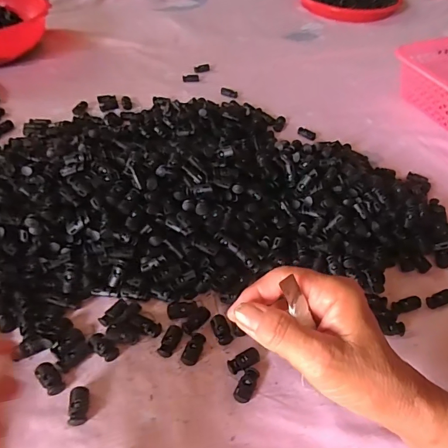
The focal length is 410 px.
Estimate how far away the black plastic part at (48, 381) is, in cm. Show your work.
Edges: (39, 364), (60, 393)
Actual size ≈ 2.9 cm
Apparent size = √((60 − 39)² + (393 − 364)²) = 36 px
Distance = focal length × actual size ÷ apparent size = 410 × 2.9 ÷ 36 = 33.0 cm
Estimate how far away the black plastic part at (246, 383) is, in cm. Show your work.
Edges: (254, 368), (239, 403)
Actual size ≈ 3.1 cm
Apparent size = √((254 − 239)² + (403 − 368)²) = 38 px
Distance = focal length × actual size ÷ apparent size = 410 × 3.1 ÷ 38 = 33.4 cm
